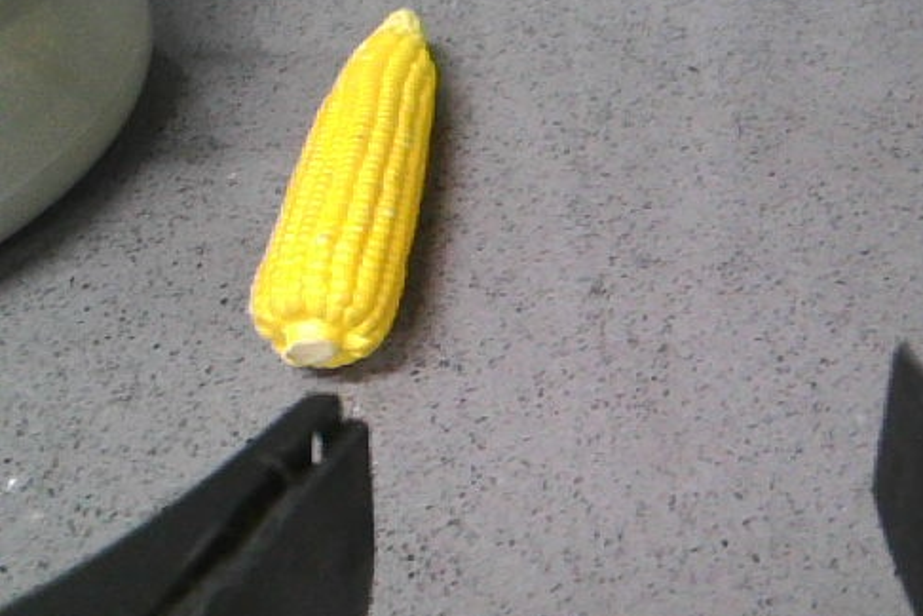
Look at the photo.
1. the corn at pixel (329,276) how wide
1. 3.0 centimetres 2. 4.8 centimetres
2
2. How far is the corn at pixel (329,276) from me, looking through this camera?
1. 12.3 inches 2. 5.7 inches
1
